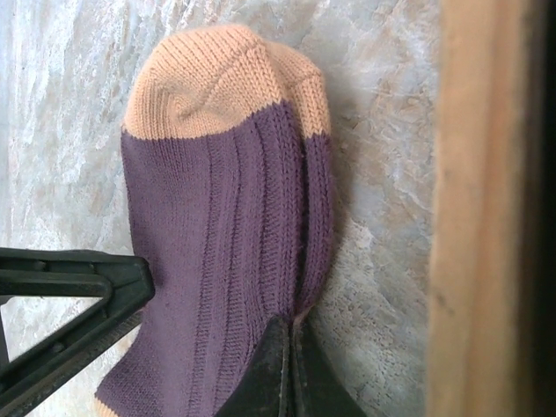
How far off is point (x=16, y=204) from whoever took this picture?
324 mm
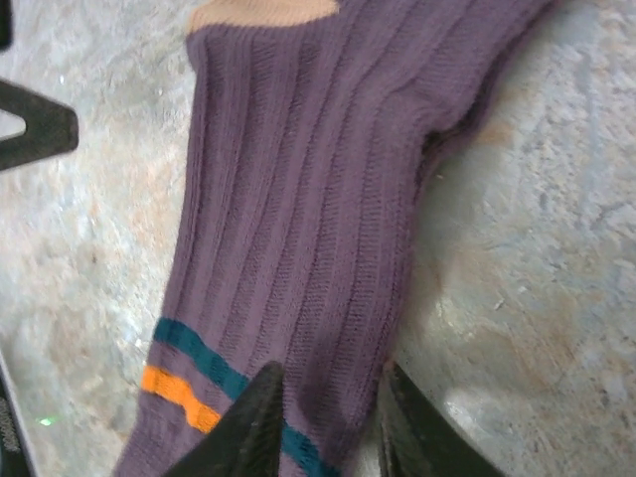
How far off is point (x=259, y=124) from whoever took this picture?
107 mm
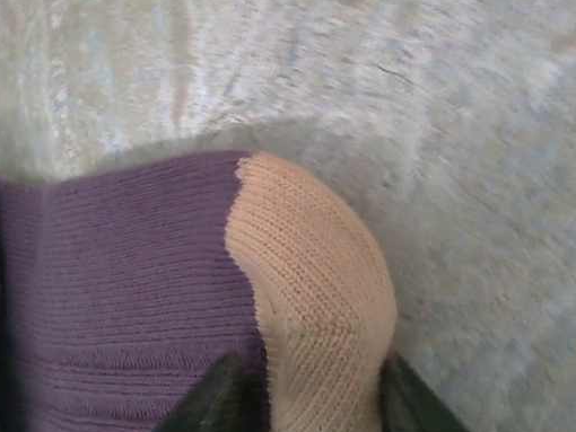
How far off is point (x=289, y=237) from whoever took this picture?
83 mm
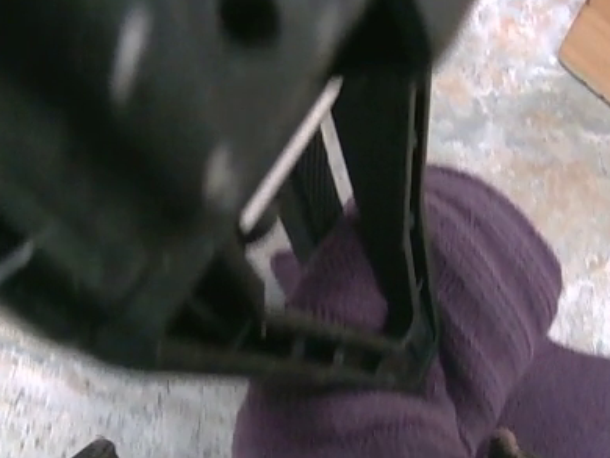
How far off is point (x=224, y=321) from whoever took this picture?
63 mm
